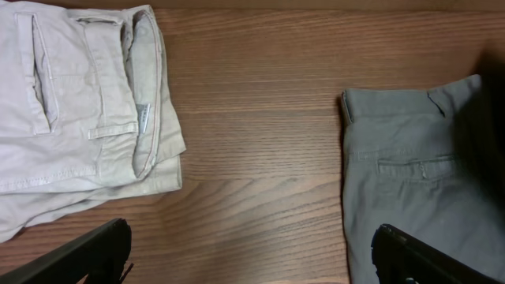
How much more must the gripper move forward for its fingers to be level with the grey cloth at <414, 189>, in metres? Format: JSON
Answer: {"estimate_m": 0.203}
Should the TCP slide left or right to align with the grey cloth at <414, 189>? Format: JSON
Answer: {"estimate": "right"}
